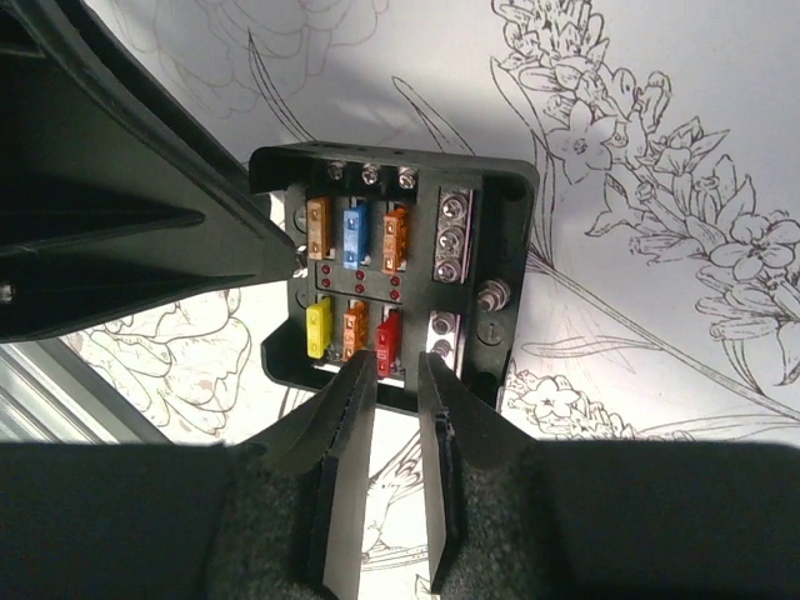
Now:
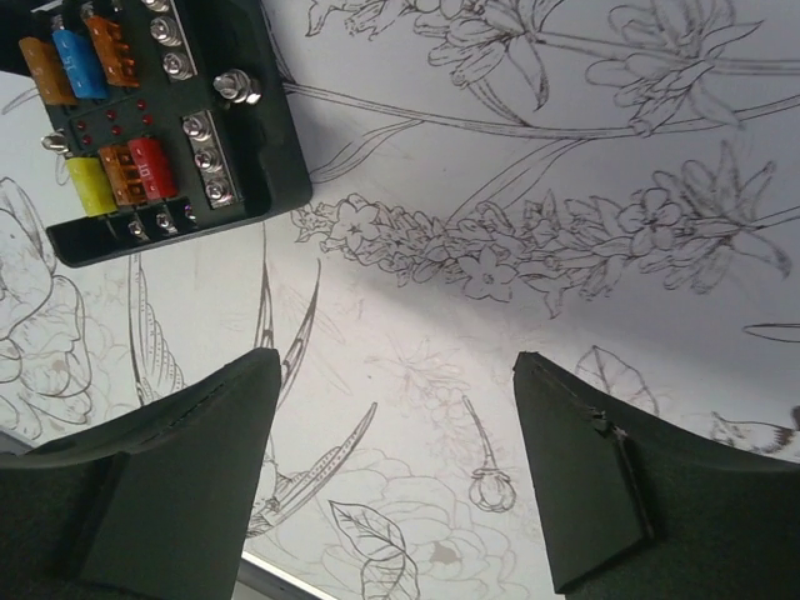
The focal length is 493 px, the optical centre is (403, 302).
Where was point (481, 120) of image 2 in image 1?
[719, 371]
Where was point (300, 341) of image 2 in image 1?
hidden
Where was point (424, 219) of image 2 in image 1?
[618, 421]
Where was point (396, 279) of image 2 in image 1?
hidden
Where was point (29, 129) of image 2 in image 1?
hidden
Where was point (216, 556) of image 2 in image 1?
on the gripper
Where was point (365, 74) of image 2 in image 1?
[627, 289]
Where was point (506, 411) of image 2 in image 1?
hidden
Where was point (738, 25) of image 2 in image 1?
out of view
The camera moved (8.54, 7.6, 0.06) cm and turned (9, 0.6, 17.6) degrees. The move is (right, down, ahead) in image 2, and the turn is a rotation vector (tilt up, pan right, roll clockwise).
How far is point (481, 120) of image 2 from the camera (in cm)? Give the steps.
In image 1: (719, 371)
Lens distortion: small
Corrected for the turn = (719, 371) rotated by (-9, -0.6, -17.6) degrees = (736, 349)
Parallax in x = 736 − 481 = 255 px
Pixels from centre = 736 − 403 = 333 px
Depth = (focal length × move right − pixels from centre × move ahead) / parallax = (493 × 8.54 − 333 × 0.06) / 255 = (4210.22 − 19.98) / 255 = 4190.24 / 255 = 16.4 cm
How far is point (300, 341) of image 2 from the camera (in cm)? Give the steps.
In image 1: hidden, so can't triangulate
Estimated depth ≈ 20.1 cm
